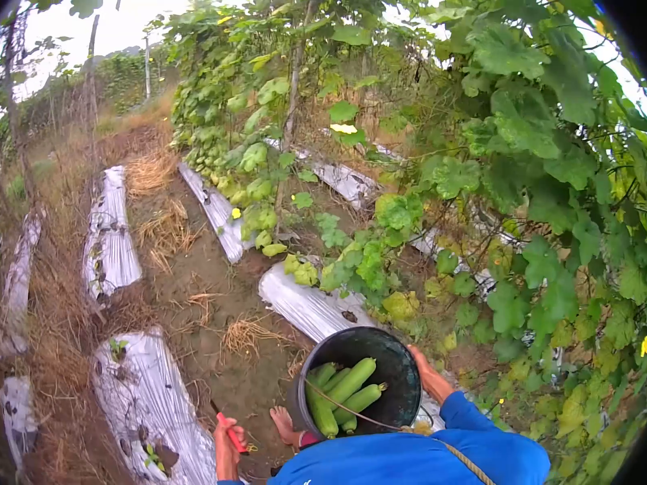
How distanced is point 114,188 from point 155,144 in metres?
1.423

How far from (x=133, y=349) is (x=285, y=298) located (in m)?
1.084

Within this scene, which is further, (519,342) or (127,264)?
(127,264)

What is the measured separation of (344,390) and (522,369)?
2.797ft

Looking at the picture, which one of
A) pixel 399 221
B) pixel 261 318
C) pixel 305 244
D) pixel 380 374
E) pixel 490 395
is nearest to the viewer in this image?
pixel 380 374

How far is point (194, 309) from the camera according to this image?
1.515 meters

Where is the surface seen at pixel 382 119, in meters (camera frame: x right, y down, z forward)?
(0.237, -0.485, 0.874)

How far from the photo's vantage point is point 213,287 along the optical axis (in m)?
1.678

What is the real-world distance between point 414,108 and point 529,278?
68.2cm

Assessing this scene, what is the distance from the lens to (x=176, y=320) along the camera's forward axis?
1.396m

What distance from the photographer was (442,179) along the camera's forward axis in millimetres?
575

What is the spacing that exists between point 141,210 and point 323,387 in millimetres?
2525

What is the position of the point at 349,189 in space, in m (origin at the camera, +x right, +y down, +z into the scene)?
(0.307, -0.619, 2.862)

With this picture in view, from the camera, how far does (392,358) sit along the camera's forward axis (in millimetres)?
616

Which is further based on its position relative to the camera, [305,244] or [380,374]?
[305,244]

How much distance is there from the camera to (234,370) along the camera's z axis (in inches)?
50.07

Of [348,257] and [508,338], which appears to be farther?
[348,257]

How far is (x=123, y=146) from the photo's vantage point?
3.422 m

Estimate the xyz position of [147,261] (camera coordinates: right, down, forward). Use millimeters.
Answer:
(-1520, 149, 1752)

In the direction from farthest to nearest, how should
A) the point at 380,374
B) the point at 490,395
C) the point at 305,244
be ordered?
1. the point at 305,244
2. the point at 490,395
3. the point at 380,374

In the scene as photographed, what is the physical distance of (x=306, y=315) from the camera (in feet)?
4.954

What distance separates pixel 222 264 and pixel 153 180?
183.1 centimetres

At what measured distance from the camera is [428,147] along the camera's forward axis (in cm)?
80.9
